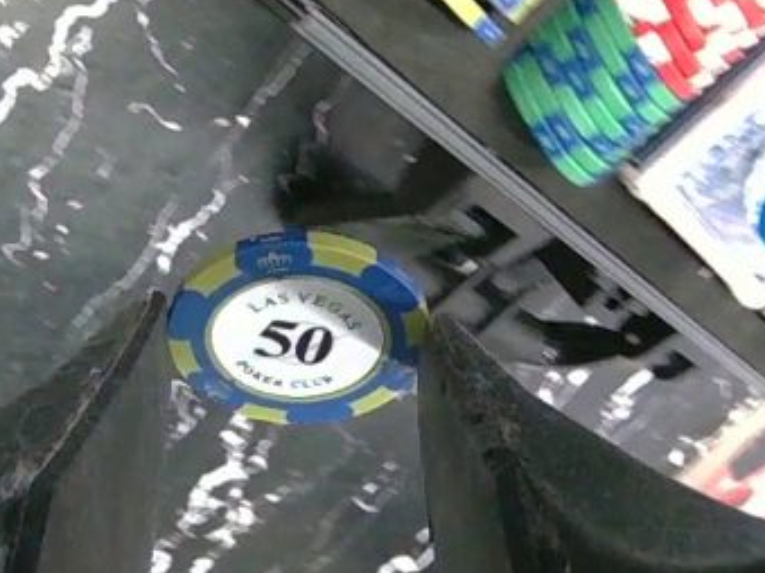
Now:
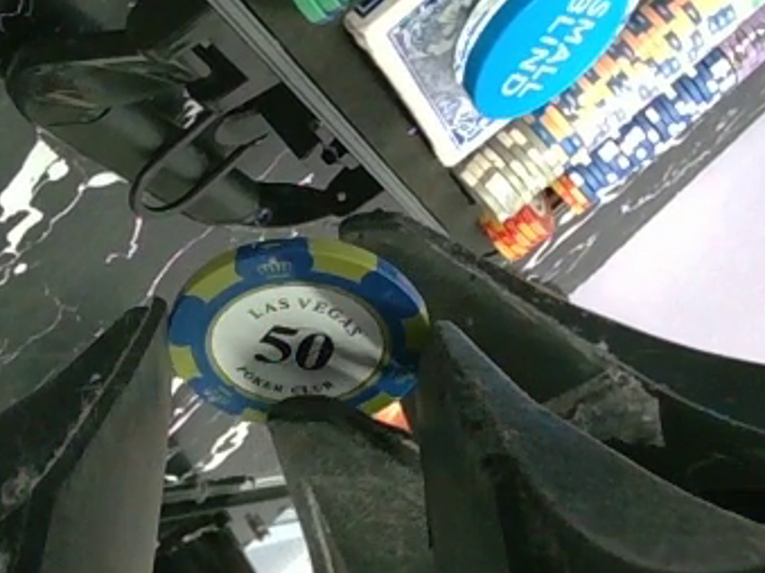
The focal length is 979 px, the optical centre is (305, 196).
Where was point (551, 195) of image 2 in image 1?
out of view
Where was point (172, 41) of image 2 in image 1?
[440, 204]
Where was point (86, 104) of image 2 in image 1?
hidden
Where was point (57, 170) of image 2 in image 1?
hidden
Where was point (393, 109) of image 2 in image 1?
[681, 254]
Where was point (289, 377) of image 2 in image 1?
moved
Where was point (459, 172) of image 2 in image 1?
out of view
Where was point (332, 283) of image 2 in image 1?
moved
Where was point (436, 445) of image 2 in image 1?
on the gripper
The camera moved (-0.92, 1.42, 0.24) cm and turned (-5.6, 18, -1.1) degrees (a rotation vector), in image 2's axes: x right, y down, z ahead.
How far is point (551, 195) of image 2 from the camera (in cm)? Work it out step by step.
Same point in image 1: out of view, so can't triangulate
Depth ≈ 37.9 cm
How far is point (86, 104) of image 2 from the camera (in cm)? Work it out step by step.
Same point in image 1: hidden, so can't triangulate
Depth ≈ 23.7 cm
